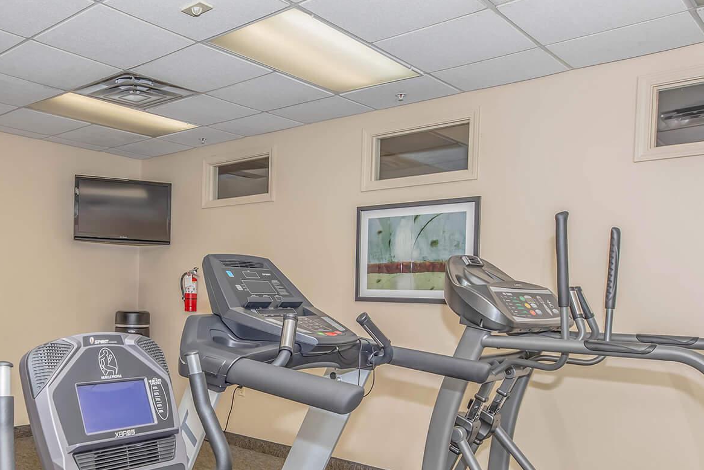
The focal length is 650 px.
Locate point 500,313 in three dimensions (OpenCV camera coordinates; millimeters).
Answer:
(598, 343, 2915)

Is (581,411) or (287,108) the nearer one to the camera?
(581,411)

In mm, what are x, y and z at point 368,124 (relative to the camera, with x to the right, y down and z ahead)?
(76, -792, 5030)

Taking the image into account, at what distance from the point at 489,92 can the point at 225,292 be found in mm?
2801

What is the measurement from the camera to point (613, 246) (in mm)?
3168

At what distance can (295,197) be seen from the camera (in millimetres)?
5333

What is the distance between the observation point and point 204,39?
139 inches

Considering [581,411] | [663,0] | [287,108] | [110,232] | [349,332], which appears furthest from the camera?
[110,232]

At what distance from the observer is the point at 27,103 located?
14.5 feet

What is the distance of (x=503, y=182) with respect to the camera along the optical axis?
4474mm

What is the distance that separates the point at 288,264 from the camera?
530 centimetres

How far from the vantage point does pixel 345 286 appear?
5.02 meters

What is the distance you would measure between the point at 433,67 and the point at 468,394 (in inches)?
78.7

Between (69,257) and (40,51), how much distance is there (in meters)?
2.62

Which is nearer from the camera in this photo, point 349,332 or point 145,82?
point 349,332

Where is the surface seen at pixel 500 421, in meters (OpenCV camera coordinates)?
(0.68, 0.90, 3.21)

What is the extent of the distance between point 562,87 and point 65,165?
405 centimetres

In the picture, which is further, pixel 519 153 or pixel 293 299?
pixel 519 153

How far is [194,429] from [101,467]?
85 centimetres

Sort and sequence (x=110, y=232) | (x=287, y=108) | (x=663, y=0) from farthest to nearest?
(x=110, y=232), (x=287, y=108), (x=663, y=0)

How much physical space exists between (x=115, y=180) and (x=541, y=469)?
418cm

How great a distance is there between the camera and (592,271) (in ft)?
13.5

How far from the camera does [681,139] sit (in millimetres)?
4003
